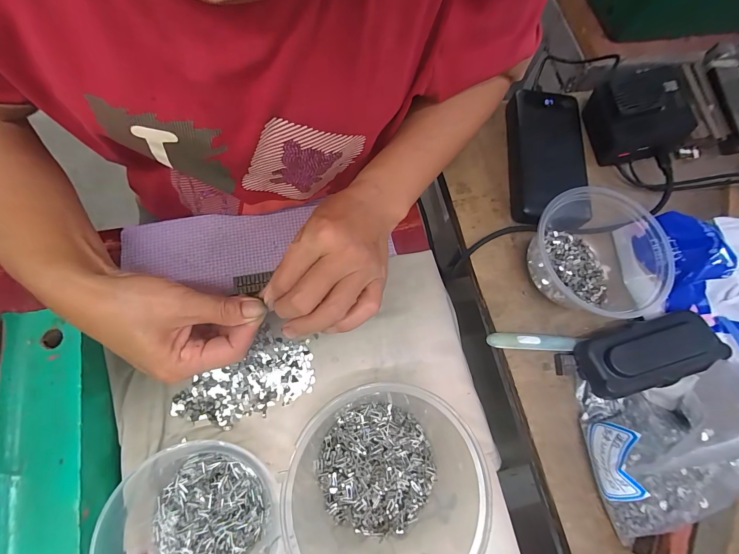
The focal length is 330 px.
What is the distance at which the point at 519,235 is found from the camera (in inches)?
13.20

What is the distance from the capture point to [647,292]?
0.309 m

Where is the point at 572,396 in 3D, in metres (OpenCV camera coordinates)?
(0.180, 0.106, 0.296)

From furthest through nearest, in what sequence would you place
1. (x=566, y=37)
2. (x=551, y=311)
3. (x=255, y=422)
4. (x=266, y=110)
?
(x=566, y=37) → (x=551, y=311) → (x=255, y=422) → (x=266, y=110)

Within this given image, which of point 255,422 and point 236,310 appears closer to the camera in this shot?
point 236,310

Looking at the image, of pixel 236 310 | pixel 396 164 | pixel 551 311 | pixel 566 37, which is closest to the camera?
pixel 236 310

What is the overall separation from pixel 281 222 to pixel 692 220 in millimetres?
375

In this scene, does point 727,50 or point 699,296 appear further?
point 727,50

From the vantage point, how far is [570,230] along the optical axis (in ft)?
1.088

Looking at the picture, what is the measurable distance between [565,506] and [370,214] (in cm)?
28.1

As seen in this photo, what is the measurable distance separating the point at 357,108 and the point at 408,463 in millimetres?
286

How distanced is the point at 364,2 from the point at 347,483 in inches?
13.03

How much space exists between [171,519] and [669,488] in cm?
37.7

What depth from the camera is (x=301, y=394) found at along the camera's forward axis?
299 millimetres

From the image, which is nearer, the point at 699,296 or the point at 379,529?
the point at 379,529

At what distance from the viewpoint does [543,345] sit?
298 millimetres

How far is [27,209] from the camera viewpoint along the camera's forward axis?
22.2 cm

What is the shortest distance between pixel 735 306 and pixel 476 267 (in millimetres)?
219

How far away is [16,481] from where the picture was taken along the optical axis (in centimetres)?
21.9

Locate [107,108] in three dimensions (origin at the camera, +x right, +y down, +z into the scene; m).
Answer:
(-0.164, -0.105, 0.203)

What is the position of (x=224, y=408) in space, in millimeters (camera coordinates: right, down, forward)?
(-127, 114, 285)

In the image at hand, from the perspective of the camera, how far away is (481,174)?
0.354 m

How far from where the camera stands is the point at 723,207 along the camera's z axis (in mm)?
359
